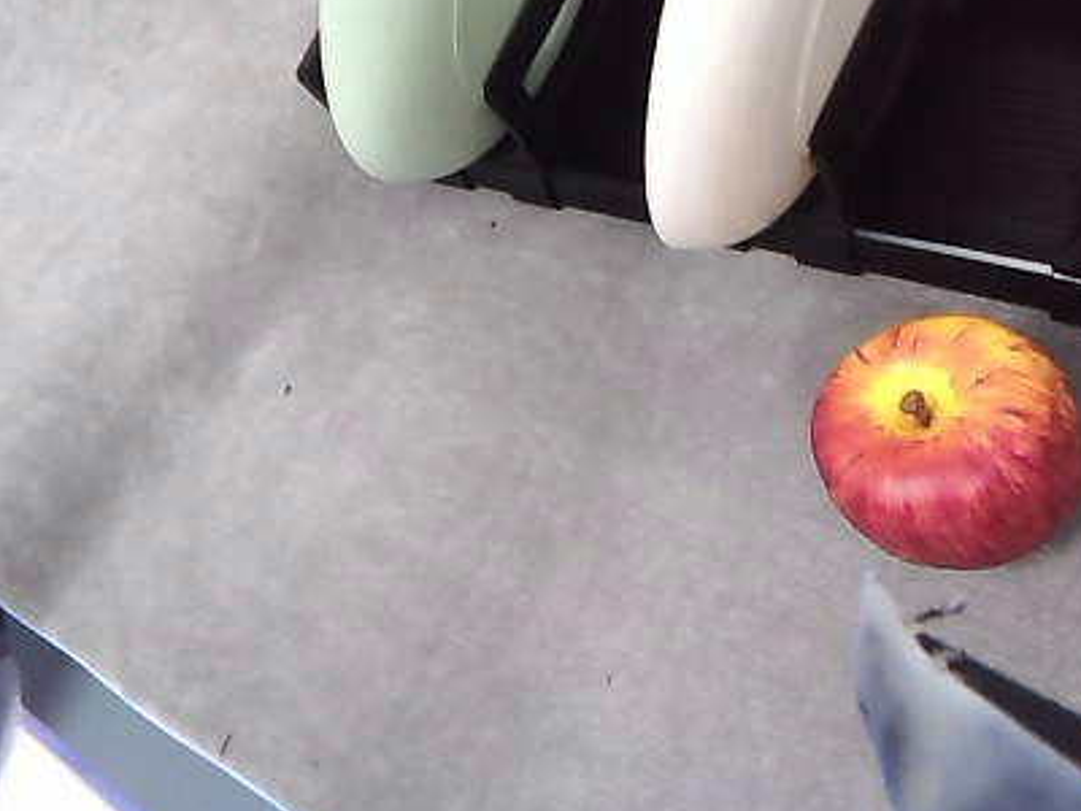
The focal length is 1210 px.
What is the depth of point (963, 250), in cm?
39.9
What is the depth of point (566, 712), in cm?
43.1
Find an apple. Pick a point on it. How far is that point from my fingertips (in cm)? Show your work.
Where the fingertips would meet: at (447, 642), depth ≈ 13.4 cm
Apple: at (947, 425), depth ≈ 33.8 cm
Ahead = object depth - fingertip depth = 33.8 - 13.4 = 20.4 cm
Right of the fingertips ≈ 13.8 cm
Down from the fingertips ≈ -2.1 cm
Straight-line distance = √(ahead² + right² + down²) = √(20.4² + 13.8² + (-2.1)²) = 24.7 cm
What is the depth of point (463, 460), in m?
0.496
